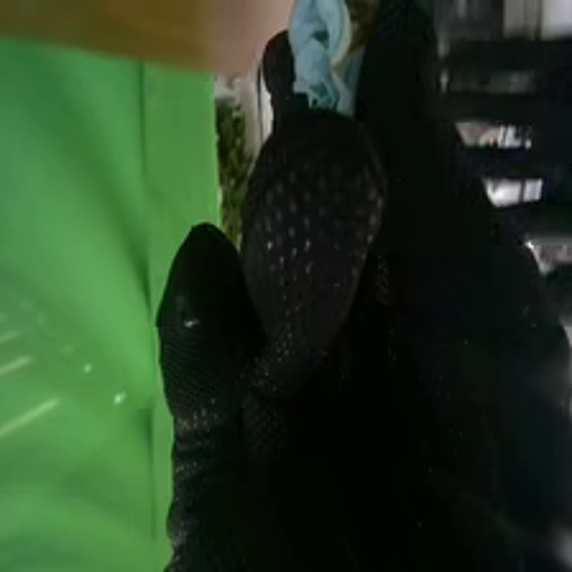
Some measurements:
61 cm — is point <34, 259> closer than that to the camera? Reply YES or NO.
NO
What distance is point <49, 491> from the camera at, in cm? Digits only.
90.9
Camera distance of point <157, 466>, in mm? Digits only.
1176
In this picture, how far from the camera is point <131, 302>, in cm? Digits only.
109.1
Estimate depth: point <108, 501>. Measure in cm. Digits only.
105.1
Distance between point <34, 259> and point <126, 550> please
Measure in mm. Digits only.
674
